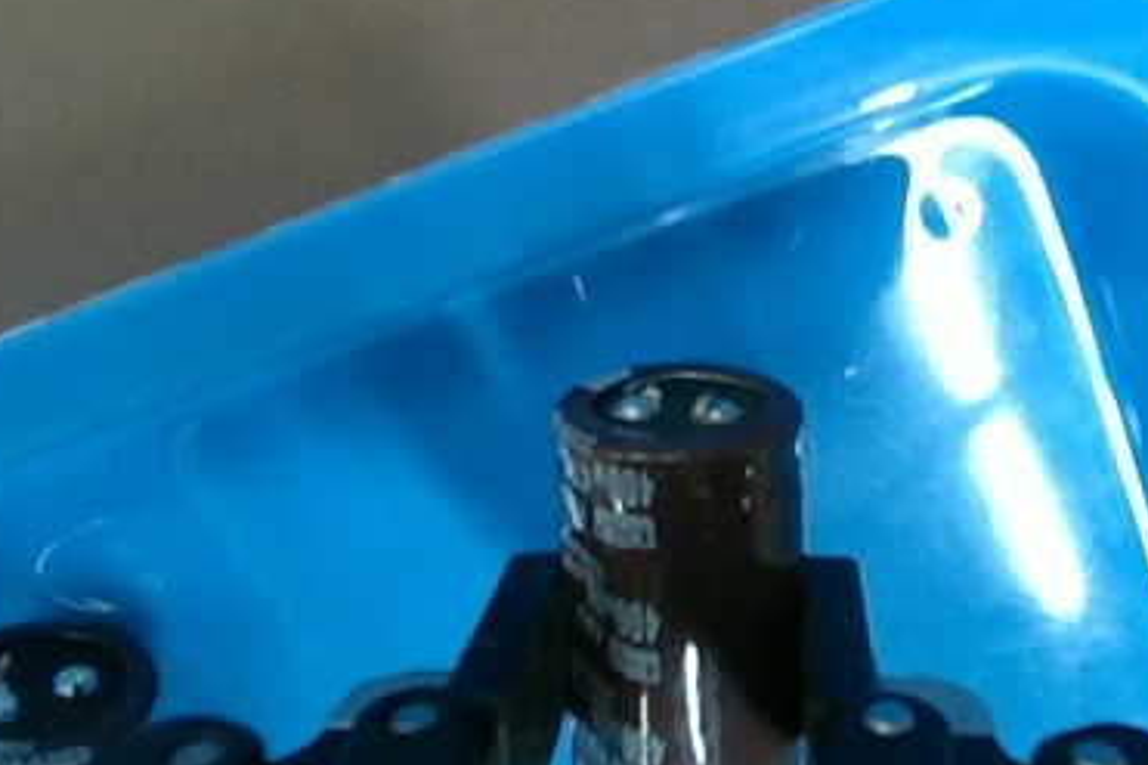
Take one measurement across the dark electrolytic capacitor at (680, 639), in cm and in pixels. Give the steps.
Actual size ≈ 2.7 cm
Edge pixels: (574, 639), (799, 639)
Apparent size = 799 − 574 = 225 px
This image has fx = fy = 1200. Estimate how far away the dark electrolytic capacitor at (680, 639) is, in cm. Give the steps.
Depth = focal length × actual size / apparent size = 1200 × 2.7 / 225 = 14.4 cm
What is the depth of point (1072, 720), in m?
0.192
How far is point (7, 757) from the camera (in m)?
0.149
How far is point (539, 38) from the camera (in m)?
0.158
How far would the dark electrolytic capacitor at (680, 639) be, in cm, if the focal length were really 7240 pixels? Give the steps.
Depth = focal length × actual size / apparent size = 7240 × 2.7 / 225 = 86.9 cm
